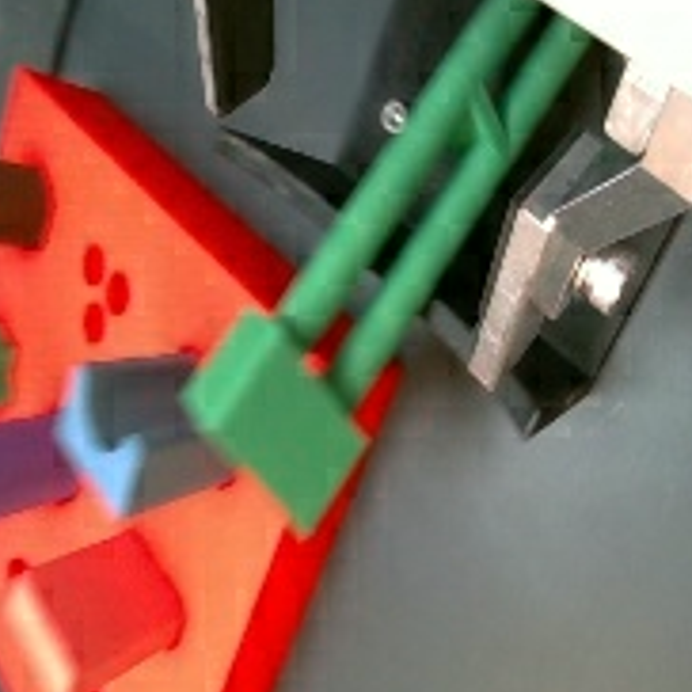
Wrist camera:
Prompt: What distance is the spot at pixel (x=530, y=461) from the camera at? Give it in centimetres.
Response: Roughly 21.8 cm from the viewpoint.

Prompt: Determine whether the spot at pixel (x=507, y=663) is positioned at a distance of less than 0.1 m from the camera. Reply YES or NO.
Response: NO.

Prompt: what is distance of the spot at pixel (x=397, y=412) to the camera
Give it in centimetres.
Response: Close to 24.6 cm.

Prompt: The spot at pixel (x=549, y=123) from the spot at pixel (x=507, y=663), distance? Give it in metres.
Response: approx 0.147 m

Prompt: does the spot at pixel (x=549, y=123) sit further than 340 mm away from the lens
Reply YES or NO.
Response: NO.

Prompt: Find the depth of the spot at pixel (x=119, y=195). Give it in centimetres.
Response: Its depth is about 25.7 cm.

